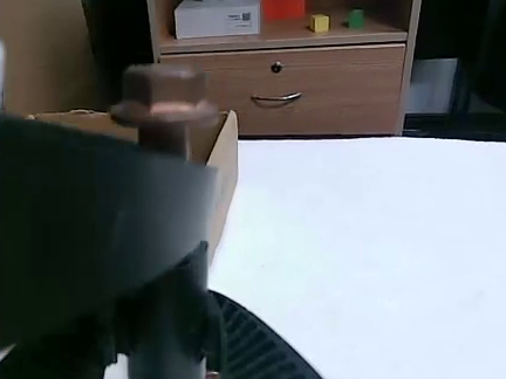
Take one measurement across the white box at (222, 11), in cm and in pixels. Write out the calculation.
Physical size ≈ 18.2 cm
Edge pixels: (174, 14), (260, 10)
Size in the image = sqrt((260 - 174)^2 + (14 - 10)^2) = 86 px
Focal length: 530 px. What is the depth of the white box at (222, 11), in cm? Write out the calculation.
Depth = focal length * physical size / size in the image = 530 * 18.2 / 86 = 112.2 cm
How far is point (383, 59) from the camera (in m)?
1.032
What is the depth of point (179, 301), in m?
0.117
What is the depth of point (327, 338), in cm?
24.4
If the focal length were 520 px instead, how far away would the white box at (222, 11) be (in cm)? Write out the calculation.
Depth = focal length * physical size / size in the image = 520 * 18.2 / 86 = 110.0 cm
